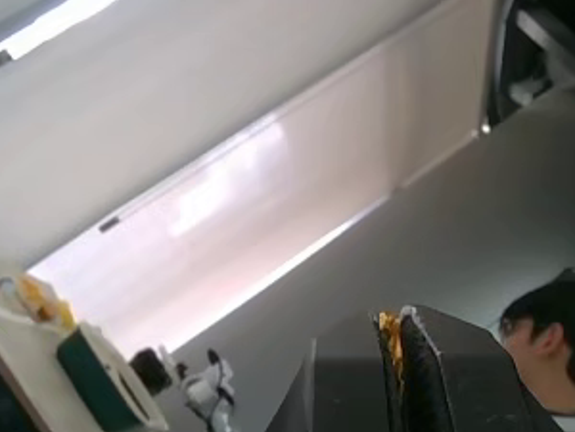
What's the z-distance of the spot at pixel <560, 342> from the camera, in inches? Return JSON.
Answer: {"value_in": 47}
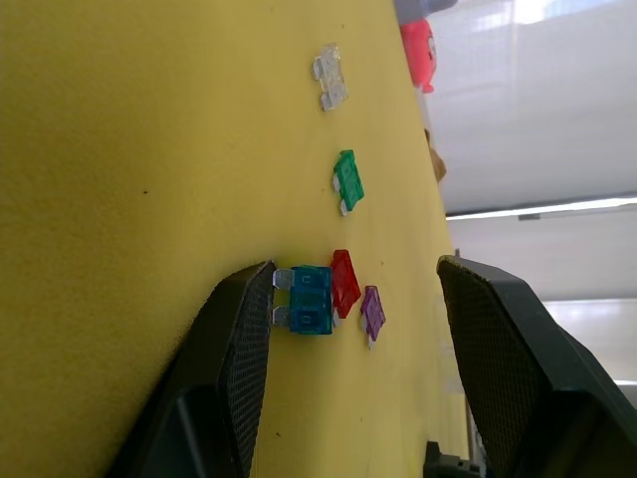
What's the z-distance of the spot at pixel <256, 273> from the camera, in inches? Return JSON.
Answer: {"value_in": 3}
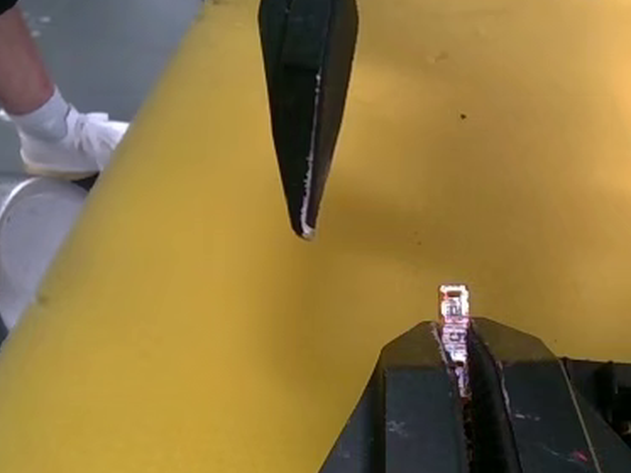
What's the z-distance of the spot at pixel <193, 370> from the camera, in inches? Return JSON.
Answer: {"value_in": 6}
